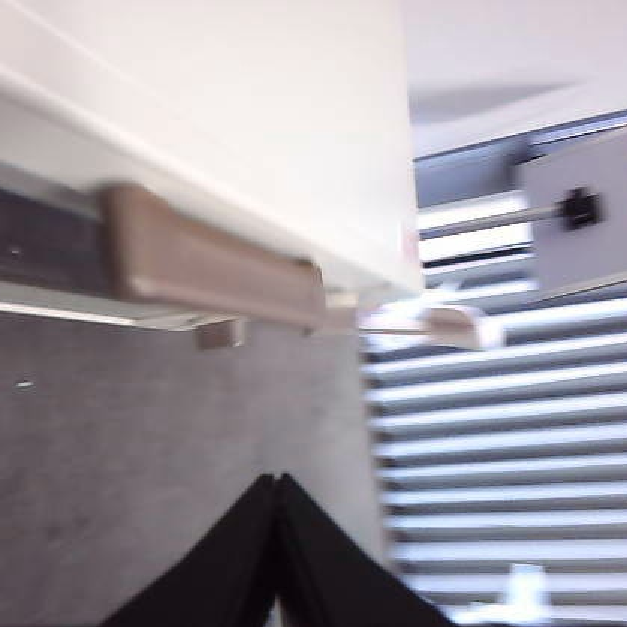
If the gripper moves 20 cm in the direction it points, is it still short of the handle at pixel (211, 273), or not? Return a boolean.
False
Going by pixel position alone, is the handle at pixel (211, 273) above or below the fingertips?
Above
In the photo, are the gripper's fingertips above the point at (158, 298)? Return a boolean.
False
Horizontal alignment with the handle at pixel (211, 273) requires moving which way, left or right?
Left
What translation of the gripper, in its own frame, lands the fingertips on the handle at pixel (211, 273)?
1.9 cm left / 2.7 cm up / 8.4 cm forward
